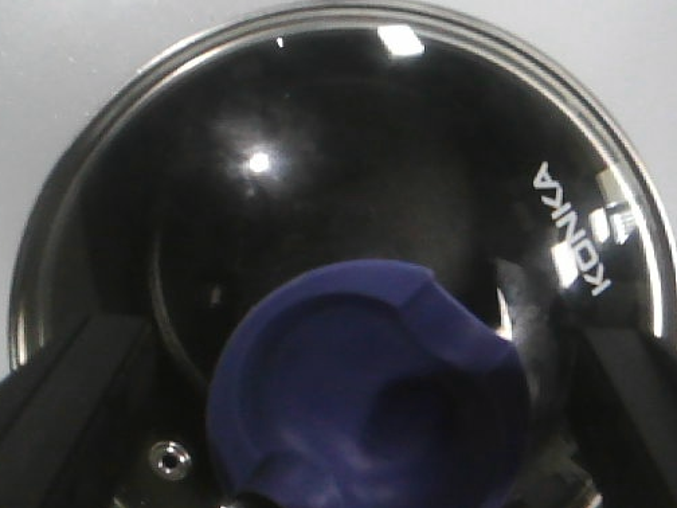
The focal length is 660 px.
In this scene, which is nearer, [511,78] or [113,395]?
[113,395]

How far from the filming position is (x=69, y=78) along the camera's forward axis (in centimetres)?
25.1

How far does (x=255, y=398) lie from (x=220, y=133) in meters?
0.079

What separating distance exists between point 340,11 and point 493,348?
8.8 centimetres

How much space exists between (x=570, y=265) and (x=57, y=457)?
131mm

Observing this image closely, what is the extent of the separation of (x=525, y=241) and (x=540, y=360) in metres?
0.031

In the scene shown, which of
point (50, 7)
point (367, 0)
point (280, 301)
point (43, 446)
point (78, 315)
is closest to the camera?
point (43, 446)

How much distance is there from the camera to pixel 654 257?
0.169 m

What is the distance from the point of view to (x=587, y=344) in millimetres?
100

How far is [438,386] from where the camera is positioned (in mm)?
130

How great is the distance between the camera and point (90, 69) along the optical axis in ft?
0.821

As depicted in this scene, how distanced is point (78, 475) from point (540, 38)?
22.8cm

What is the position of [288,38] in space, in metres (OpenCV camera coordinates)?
(-0.012, -0.053, 0.161)

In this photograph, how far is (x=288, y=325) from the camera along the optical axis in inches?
5.00

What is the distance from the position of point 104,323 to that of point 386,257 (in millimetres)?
98

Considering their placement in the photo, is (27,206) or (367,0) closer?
(367,0)

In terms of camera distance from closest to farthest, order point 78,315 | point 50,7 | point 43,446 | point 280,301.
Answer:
point 43,446 < point 280,301 < point 78,315 < point 50,7

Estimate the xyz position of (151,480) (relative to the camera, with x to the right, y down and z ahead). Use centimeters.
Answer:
(-5.0, 6.0, 18.2)

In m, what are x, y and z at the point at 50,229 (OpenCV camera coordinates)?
(-0.073, -0.007, 0.172)

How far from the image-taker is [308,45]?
16.2cm

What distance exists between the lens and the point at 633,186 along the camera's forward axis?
165 mm

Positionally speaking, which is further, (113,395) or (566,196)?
(566,196)

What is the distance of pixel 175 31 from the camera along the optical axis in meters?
0.248
